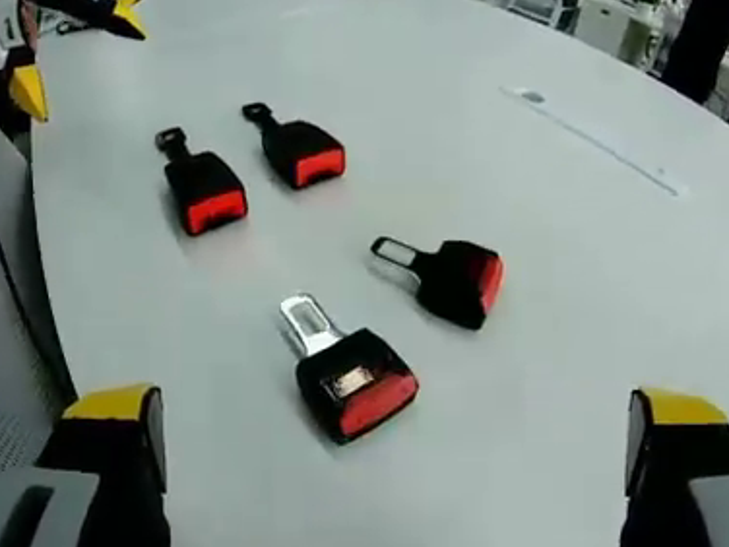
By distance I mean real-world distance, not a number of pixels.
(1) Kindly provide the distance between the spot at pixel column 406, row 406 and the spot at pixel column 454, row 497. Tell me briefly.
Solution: That's roughly 61 mm.
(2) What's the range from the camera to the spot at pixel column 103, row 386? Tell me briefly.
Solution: 212 mm or so.
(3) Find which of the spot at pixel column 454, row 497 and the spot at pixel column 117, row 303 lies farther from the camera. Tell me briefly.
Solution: The spot at pixel column 117, row 303 lies farther out.
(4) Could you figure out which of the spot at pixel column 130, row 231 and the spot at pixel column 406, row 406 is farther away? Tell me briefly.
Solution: The spot at pixel column 130, row 231 is further away.
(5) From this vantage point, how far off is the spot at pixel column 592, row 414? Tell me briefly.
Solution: Close to 242 mm.
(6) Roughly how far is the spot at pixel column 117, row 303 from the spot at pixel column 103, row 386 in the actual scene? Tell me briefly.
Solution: 68 mm or so.
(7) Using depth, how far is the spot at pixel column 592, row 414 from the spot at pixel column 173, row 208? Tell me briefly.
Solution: It comes to 371 mm.
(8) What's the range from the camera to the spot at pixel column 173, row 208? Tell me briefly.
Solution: Approximately 333 mm.
